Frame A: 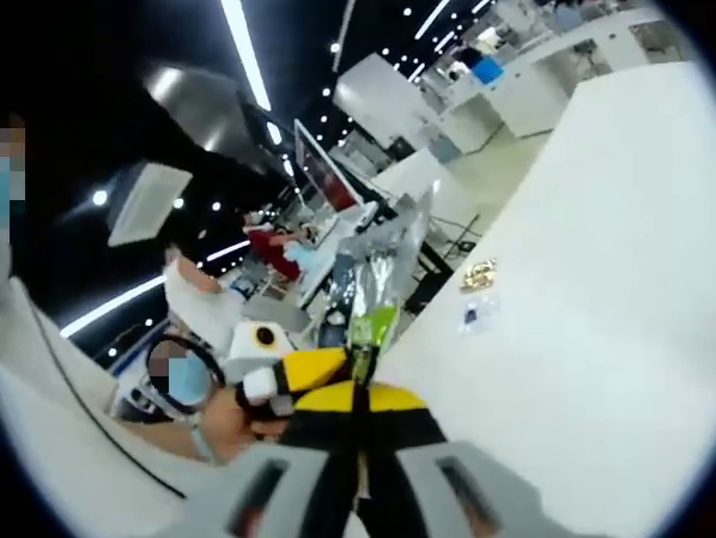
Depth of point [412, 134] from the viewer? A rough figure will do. 3.9 meters
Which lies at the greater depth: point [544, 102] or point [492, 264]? point [544, 102]
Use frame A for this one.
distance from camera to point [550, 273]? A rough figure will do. 0.3 meters
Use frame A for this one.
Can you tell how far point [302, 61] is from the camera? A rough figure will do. 2.6 meters
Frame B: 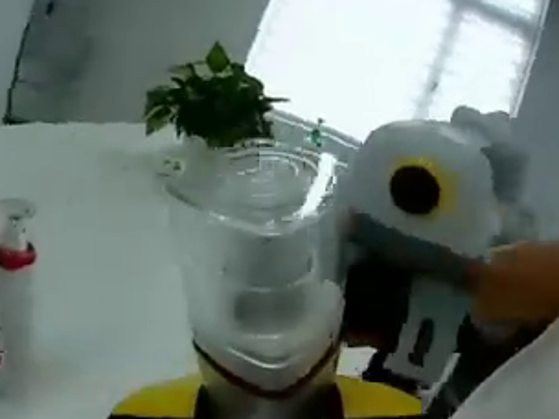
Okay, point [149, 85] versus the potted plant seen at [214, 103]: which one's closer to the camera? the potted plant seen at [214, 103]
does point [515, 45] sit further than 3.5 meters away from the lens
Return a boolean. false
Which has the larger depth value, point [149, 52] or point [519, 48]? point [149, 52]
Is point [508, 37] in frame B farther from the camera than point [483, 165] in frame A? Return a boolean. false
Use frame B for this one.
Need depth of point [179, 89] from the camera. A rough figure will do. 1.0 meters
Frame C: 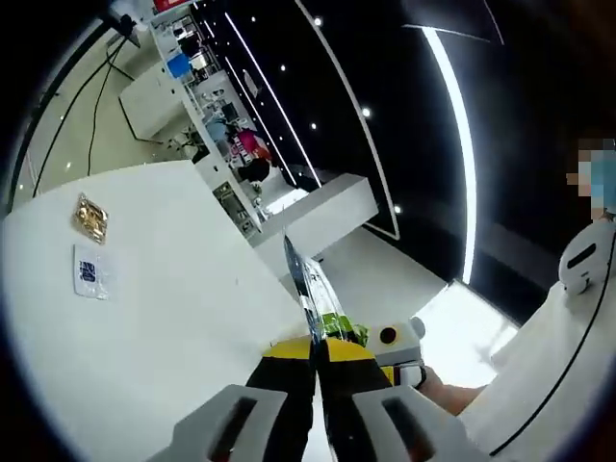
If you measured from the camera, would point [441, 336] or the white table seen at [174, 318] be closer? the white table seen at [174, 318]
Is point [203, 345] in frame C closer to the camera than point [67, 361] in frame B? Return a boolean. true
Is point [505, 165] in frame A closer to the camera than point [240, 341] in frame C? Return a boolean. false
